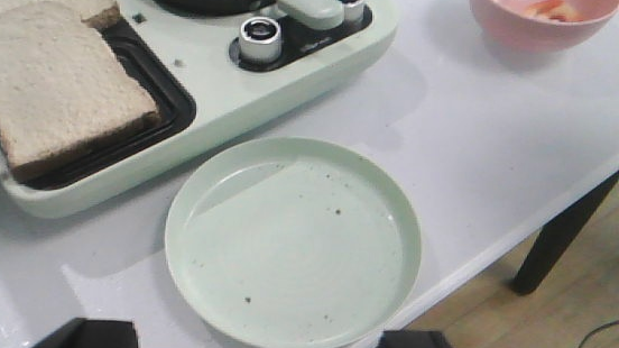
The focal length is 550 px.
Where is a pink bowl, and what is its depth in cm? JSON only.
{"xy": [498, 11], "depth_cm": 47.7}
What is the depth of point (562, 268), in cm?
130.7
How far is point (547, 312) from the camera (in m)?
1.246
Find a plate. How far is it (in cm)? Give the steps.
Pixel: (294, 236)
Opposite edges: (165, 245), (419, 245)
Size in the image = 419 - 165 = 254 px
True size ≈ 18.1 cm
Distance from the camera = focal length * true size / size in the image = 550 * 18.1 / 254 = 39.2 cm
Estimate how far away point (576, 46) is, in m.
0.533
